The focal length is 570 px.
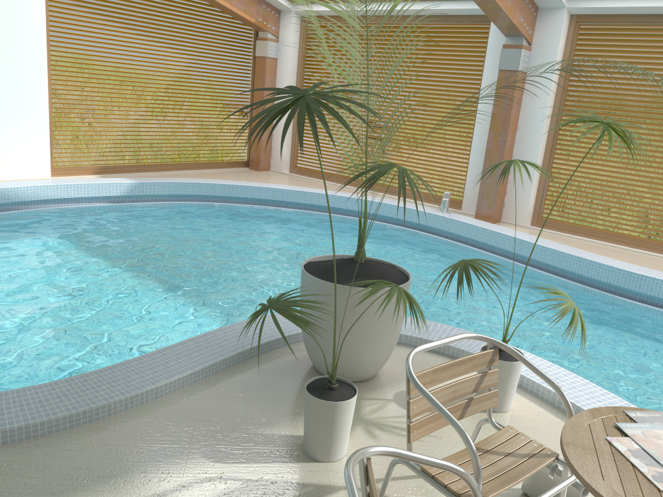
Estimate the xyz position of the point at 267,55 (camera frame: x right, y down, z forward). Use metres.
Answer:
(-1.22, -3.67, 10.90)

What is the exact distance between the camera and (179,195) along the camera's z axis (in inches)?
362

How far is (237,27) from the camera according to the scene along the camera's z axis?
1122cm

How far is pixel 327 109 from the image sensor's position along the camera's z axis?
2.03 metres

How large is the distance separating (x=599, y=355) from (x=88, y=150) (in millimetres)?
14566

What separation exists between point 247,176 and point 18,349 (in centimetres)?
711

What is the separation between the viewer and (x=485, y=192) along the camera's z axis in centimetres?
853

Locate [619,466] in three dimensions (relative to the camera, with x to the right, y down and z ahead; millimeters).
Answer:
(808, 613, 1611)

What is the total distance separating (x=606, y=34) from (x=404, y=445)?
7.25 m

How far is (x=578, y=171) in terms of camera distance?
840 centimetres

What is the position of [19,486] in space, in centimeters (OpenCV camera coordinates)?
(-126, 96, 232)

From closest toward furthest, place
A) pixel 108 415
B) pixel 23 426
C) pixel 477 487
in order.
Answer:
pixel 477 487 < pixel 23 426 < pixel 108 415

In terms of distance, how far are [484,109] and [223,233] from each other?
4.33 m

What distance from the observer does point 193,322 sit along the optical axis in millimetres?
4685

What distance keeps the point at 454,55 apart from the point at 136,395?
8.09 m

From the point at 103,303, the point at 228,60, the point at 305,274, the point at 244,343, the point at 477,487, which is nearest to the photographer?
the point at 477,487

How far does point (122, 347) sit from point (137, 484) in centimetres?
189

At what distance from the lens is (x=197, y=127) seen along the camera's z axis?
16.1 meters

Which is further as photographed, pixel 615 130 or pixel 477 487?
pixel 615 130

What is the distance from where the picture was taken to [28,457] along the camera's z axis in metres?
2.50

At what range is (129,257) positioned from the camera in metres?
6.16

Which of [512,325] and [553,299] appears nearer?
[553,299]

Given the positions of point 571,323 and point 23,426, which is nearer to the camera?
point 23,426
